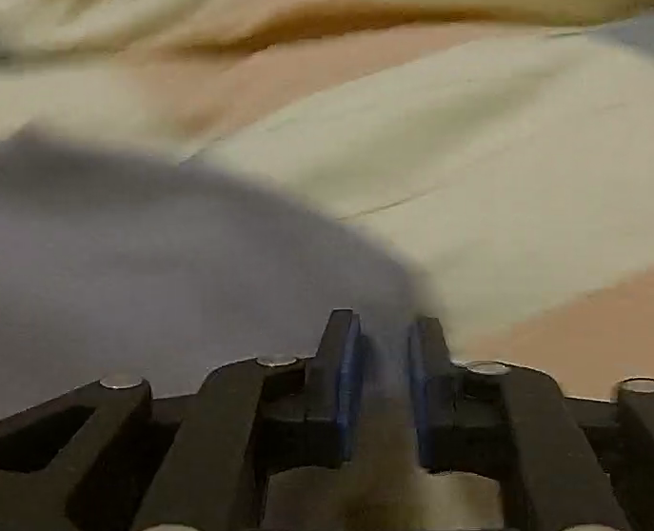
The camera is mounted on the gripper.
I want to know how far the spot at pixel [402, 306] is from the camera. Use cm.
15 centimeters or so.
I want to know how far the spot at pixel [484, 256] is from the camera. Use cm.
19 centimeters or so.
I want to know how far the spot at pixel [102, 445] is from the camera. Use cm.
7 centimeters or so.
